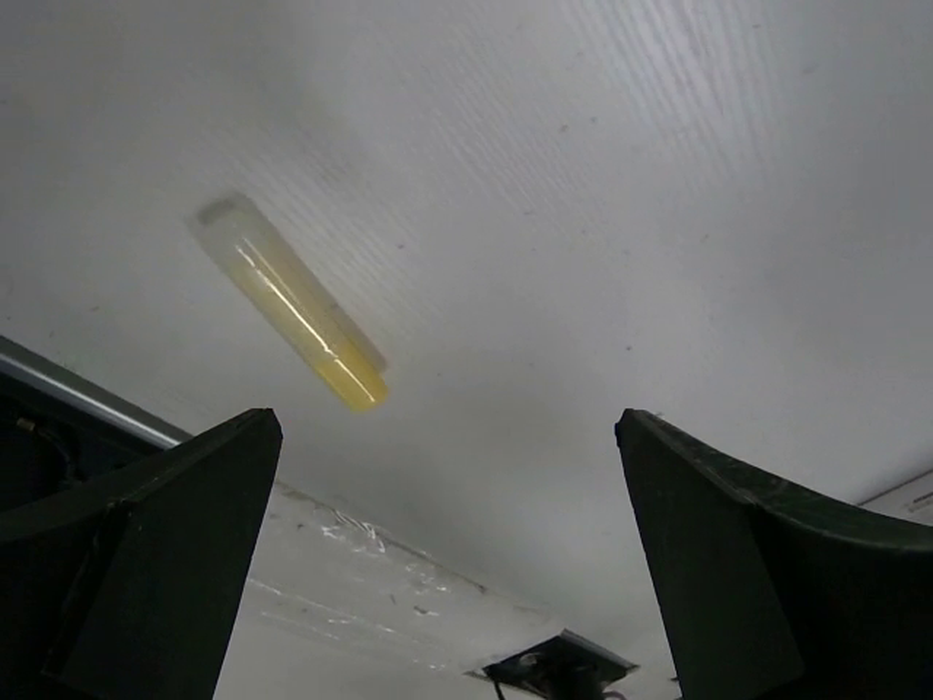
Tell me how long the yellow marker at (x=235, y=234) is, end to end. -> 11.9 cm.
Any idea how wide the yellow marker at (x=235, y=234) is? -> 2.9 cm.
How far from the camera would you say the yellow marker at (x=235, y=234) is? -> 23.3 cm.
